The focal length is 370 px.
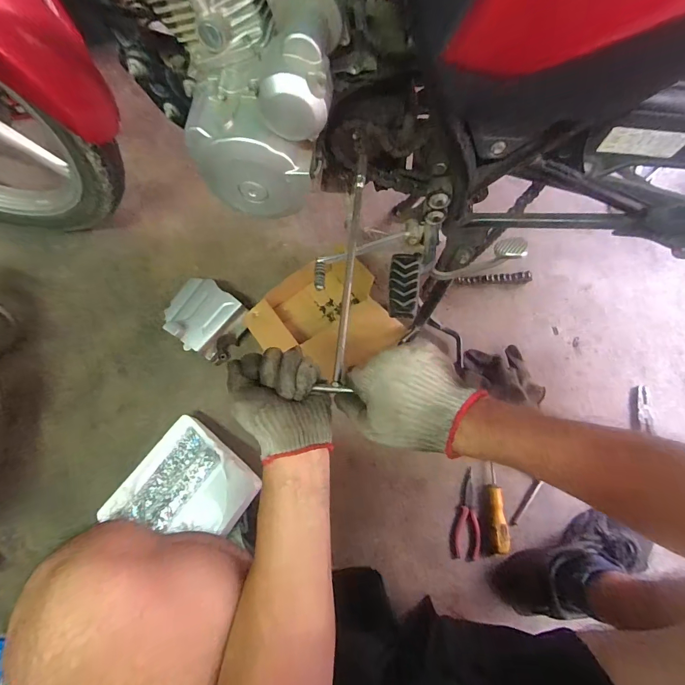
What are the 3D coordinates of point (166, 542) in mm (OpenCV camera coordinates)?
(-157, 178, 329)

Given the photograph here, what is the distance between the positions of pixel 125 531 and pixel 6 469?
1.924 ft

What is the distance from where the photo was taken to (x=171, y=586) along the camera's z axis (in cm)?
29.1

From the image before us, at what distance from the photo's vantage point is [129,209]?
893 millimetres

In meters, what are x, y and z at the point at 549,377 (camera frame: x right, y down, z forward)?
(0.450, 0.076, 0.803)

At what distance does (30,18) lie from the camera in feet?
1.590

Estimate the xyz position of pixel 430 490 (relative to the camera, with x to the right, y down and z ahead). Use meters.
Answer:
(0.171, 0.287, 0.715)

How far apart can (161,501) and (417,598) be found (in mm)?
487

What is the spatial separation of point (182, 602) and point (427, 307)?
52.2cm

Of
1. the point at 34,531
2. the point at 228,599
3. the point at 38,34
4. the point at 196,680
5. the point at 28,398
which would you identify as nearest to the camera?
the point at 196,680

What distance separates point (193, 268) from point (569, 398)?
34.68 inches

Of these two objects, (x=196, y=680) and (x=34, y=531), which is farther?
(x=34, y=531)

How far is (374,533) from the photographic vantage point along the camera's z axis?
68.9cm

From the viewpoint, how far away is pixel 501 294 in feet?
2.797

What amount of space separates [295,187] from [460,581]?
0.710m

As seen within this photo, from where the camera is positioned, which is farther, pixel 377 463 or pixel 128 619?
pixel 377 463

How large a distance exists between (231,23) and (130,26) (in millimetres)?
158

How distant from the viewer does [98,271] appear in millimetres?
871

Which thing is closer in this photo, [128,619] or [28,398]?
[128,619]

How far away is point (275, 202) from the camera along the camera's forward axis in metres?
0.455

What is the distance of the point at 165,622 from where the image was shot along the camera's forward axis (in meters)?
0.275

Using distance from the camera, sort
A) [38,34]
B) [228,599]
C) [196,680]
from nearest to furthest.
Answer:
[196,680], [228,599], [38,34]

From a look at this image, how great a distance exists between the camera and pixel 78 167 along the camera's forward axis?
25.19 inches
